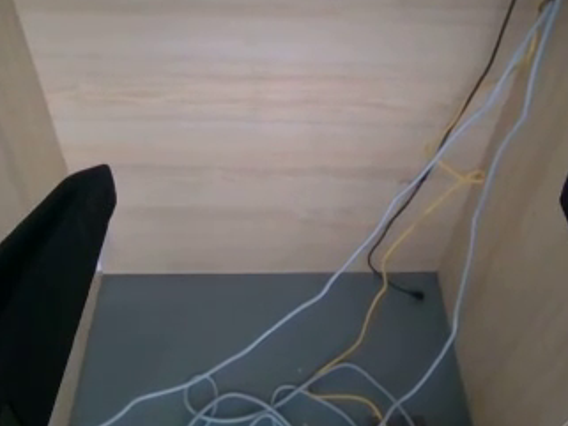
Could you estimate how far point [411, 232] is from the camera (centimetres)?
125.3 centimetres.
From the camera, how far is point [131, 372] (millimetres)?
1193 millimetres.
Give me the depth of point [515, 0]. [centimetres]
85.9 centimetres.
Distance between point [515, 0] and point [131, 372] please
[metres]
0.954 metres.
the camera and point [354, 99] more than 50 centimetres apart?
Yes.
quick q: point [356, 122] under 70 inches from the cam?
Yes.
